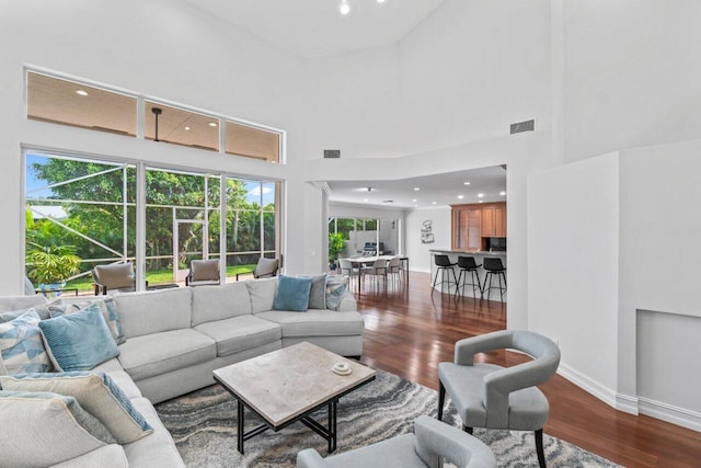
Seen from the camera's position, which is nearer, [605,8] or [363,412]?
[363,412]

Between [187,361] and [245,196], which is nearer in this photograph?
[187,361]

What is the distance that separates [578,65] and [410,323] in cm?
401

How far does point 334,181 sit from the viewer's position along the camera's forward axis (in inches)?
243

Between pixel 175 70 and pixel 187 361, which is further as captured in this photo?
pixel 175 70

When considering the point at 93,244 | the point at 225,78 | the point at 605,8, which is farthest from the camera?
the point at 225,78

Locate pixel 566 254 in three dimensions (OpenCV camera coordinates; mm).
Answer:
(2245, 216, 3250)

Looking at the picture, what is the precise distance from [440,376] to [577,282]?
75.3 inches

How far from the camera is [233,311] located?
3.72 metres

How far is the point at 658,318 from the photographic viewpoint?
255 cm

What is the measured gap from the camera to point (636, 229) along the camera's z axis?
2.60m

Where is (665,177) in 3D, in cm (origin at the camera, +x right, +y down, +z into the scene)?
(250, -45, 248)

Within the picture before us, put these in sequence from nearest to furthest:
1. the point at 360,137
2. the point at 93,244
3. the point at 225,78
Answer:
the point at 93,244 < the point at 225,78 < the point at 360,137

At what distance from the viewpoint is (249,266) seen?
18.8ft

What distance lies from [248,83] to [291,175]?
1746 millimetres

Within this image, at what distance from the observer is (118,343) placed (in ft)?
9.12

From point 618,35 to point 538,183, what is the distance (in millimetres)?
1648

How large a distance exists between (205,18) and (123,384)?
5396 millimetres

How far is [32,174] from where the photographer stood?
365 centimetres

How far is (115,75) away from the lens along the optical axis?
411 cm

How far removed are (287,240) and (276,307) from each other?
2.18 metres

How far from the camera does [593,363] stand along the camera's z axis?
292 centimetres

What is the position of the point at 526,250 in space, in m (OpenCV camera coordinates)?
(2.27, 0.21, 4.04)
